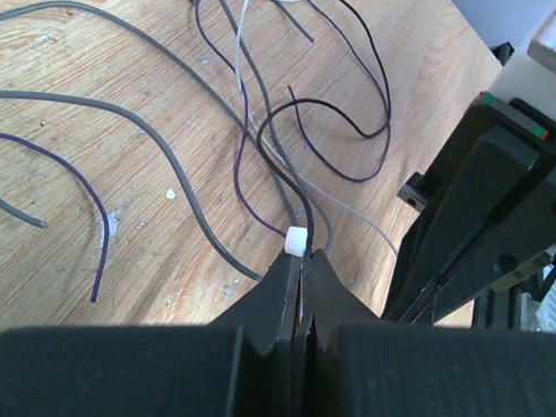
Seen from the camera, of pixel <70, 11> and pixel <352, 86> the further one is pixel <352, 86>.
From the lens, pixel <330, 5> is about 0.372 meters away.
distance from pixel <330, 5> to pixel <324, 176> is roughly 0.173 meters
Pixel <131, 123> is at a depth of 0.220 meters.
